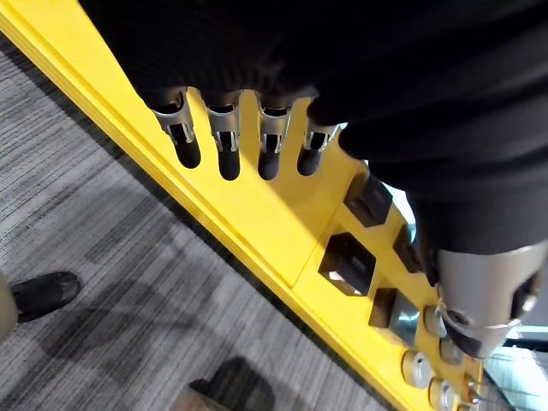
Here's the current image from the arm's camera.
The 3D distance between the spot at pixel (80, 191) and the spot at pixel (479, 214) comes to 65.6 centimeters.
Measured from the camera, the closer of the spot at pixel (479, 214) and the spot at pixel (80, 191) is the spot at pixel (479, 214).
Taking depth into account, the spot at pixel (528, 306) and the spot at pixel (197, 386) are 63.6 centimeters apart.
